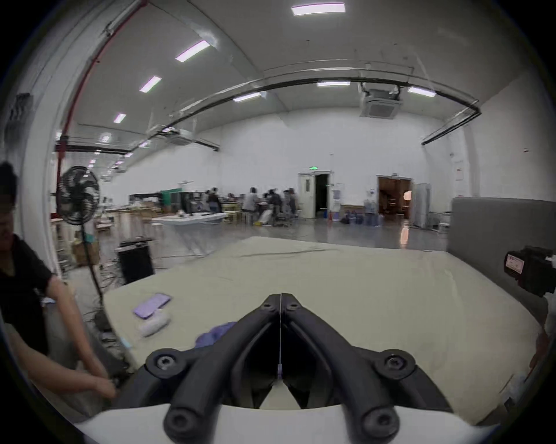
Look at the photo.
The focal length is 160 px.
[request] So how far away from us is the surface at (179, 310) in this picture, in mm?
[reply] 472
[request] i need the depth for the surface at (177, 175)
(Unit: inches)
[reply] 383.4
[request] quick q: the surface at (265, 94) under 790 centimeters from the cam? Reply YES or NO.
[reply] YES
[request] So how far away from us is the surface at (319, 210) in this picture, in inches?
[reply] 300.0
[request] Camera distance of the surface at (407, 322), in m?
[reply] 0.379
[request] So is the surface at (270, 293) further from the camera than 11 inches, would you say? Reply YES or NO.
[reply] YES
